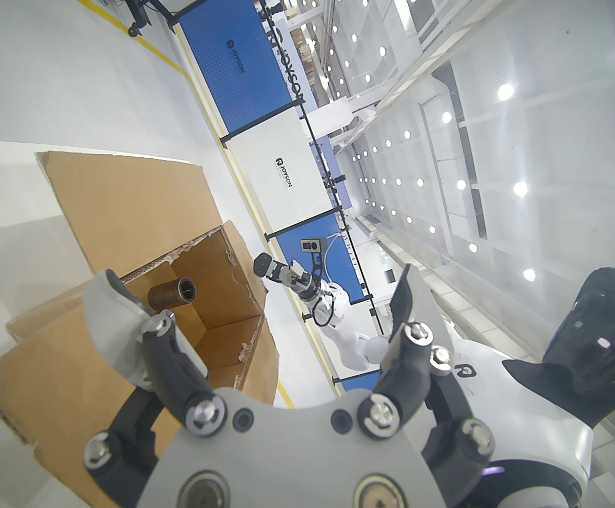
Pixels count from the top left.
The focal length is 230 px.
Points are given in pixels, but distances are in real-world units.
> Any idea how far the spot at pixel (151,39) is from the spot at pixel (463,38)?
roughly 5.3 meters
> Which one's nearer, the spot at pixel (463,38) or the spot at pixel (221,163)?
the spot at pixel (221,163)
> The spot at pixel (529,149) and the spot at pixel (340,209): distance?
Straight line: 3.8 meters.
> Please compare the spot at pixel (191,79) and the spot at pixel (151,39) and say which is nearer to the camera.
I'd say the spot at pixel (151,39).
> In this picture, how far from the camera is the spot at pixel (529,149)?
Close to 3.7 meters.
